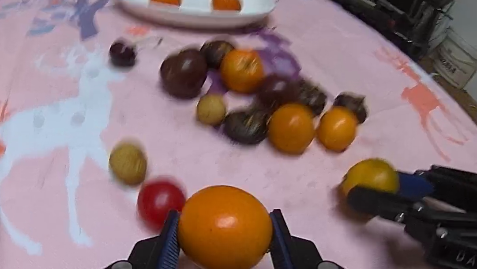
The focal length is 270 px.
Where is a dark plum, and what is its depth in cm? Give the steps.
Location: (182, 73)
Opposite edges: (159, 75), (208, 72)
Apparent size = √((208 - 159)² + (75 - 72)²) = 49 px
True size ≈ 4.1 cm
Depth = focal length × true size / apparent size = 270 × 4.1 / 49 = 22.6 cm
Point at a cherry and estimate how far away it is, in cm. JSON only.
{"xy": [122, 54], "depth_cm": 23.1}
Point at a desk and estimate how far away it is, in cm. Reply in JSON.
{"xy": [60, 72], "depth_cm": 22.4}
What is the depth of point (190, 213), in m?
0.09
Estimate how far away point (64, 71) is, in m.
0.23
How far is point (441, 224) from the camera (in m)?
0.10
